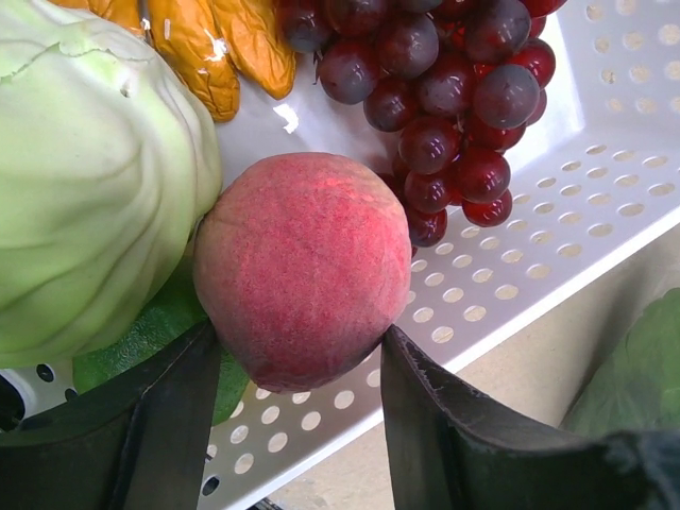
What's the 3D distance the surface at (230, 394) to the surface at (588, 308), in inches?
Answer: 9.3 in
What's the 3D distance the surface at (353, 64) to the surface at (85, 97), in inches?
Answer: 3.5 in
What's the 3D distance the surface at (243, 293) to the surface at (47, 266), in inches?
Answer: 1.8 in
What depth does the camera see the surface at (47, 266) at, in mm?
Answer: 93 mm
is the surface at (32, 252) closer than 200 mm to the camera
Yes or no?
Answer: Yes
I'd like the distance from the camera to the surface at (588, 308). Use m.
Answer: 0.295 m
